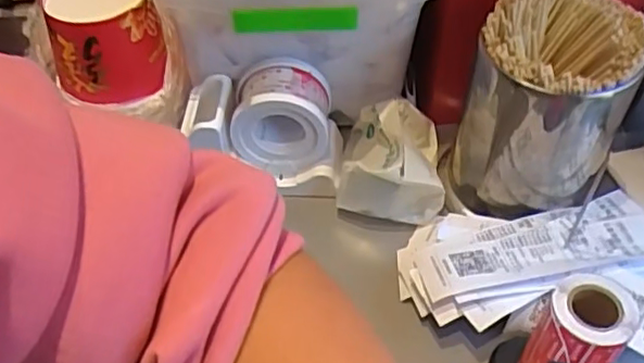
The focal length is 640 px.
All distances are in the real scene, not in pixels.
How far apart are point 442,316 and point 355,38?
10.13 inches

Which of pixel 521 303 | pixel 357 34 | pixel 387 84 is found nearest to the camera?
pixel 521 303

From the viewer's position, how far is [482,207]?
601 mm

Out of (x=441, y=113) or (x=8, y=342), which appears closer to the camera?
(x=8, y=342)

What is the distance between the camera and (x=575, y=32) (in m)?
0.539

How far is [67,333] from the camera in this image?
0.235 metres

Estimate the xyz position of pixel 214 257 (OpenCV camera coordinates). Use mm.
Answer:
(-41, 29, 245)

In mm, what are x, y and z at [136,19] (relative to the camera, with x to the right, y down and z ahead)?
(-177, -154, 609)

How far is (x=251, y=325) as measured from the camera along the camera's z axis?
0.802ft

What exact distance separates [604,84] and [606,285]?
158mm

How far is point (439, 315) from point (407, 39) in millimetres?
258

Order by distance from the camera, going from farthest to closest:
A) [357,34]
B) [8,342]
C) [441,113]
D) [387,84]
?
[441,113] → [387,84] → [357,34] → [8,342]

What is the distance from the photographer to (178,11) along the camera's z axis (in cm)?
56.4

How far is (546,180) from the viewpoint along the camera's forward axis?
57.0 cm

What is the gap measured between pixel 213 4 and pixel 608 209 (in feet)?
1.257

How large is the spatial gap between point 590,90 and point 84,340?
0.394m

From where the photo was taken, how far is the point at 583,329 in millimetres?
385

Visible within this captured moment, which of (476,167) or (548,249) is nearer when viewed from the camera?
(548,249)

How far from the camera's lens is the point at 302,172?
2.029 ft

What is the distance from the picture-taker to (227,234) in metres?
0.249

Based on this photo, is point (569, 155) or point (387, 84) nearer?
point (569, 155)

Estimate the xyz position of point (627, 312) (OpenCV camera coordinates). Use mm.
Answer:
(184, 79, 393)

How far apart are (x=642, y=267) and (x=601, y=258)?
0.031 m
